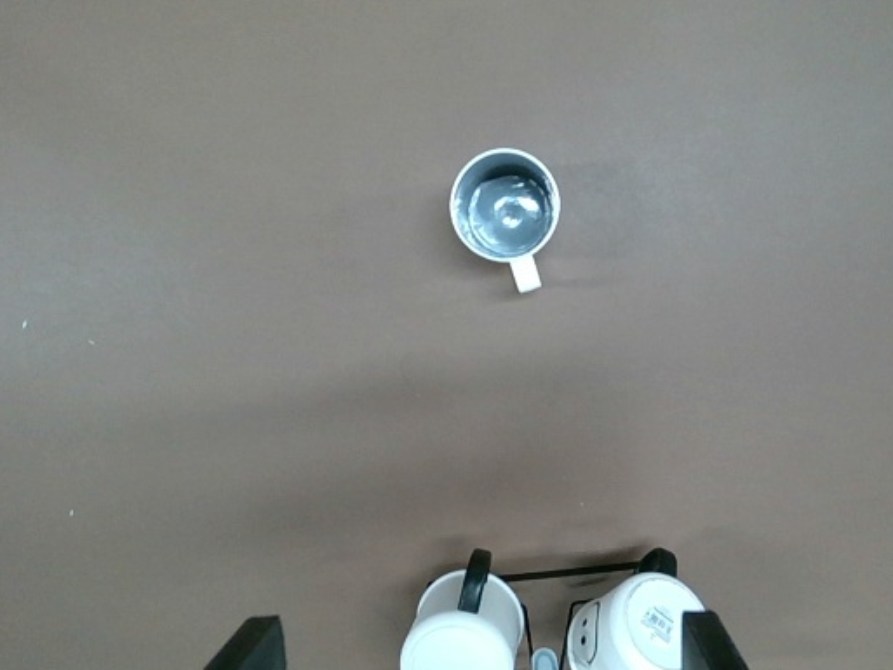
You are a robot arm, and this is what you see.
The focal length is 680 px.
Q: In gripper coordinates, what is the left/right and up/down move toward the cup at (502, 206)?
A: Left: 7 millimetres / up: 157 millimetres.
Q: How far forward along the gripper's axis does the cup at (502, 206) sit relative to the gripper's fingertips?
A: 417 millimetres.
